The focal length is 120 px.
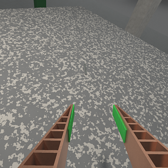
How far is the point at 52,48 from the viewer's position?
0.426 metres

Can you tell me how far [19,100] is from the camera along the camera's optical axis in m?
0.262

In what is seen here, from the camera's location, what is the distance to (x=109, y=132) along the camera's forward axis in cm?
25.8

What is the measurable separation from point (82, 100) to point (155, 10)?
2730mm

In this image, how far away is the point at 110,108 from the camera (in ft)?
0.986

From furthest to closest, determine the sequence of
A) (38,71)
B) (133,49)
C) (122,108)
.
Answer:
(133,49) → (38,71) → (122,108)

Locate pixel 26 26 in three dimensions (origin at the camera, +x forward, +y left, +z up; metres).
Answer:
(0.491, 0.243, 0.246)

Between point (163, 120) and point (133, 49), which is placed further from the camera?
point (133, 49)

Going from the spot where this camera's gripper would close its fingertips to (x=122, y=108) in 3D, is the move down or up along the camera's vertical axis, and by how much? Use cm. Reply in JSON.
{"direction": "down", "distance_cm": 3.5}

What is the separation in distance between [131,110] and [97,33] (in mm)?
446

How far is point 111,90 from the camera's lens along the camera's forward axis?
13.57 inches

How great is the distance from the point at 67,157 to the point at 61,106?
0.347 ft

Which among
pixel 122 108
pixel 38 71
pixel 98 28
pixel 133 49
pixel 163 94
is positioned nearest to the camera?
pixel 122 108

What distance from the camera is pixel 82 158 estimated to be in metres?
0.214

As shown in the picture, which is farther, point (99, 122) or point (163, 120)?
point (163, 120)

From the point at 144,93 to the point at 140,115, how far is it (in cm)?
9.2

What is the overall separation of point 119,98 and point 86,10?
739 millimetres

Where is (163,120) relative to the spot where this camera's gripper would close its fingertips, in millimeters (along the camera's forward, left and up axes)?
(173, -202, -68)

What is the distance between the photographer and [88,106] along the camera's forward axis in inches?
11.51

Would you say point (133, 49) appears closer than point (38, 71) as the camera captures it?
No

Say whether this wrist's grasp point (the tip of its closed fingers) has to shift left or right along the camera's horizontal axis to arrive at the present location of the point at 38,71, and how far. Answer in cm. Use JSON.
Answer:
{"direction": "left", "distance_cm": 14.3}

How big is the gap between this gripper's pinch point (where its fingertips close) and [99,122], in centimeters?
14.4

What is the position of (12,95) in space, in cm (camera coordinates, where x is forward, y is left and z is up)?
(26.8, 16.5, -2.6)

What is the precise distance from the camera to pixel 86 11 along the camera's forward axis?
80.0 centimetres

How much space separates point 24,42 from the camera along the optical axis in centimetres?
41.1

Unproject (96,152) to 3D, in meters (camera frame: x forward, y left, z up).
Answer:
(0.226, -0.024, -0.133)
